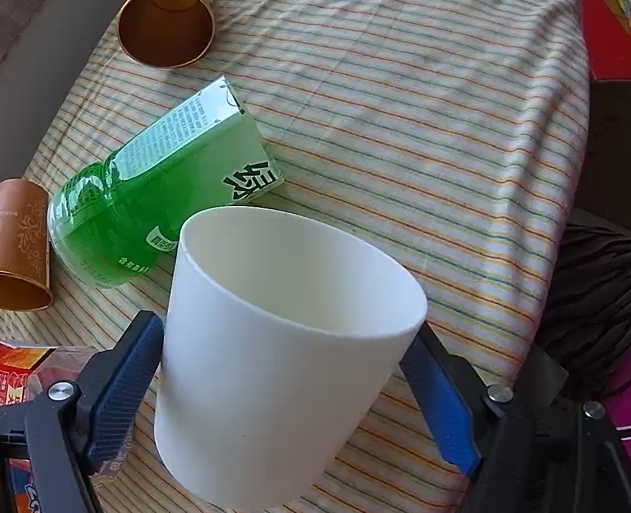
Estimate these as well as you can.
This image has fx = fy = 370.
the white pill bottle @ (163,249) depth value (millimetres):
No white pill bottle visible.
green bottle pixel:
(162,198)
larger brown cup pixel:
(168,13)
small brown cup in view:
Yes.
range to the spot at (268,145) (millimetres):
200
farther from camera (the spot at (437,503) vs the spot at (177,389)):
spot at (437,503)
